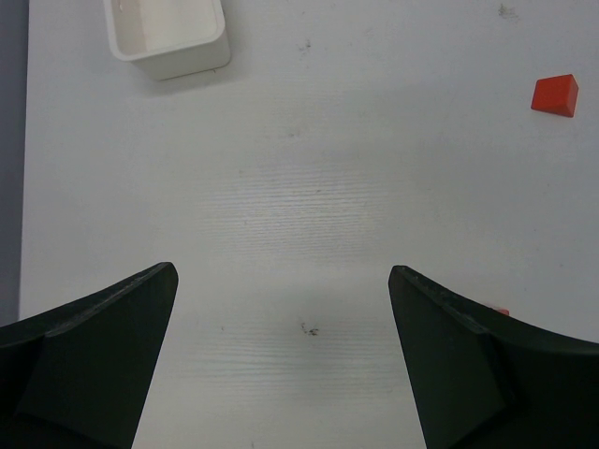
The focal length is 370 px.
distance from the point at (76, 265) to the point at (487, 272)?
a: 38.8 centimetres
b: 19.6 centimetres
a
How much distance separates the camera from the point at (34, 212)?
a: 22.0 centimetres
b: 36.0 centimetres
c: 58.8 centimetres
b
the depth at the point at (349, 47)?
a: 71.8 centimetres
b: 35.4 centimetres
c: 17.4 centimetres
b
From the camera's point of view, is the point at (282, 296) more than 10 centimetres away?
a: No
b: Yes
b
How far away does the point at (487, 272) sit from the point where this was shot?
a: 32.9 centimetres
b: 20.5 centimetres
a
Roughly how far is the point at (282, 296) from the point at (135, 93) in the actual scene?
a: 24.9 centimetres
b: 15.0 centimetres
a
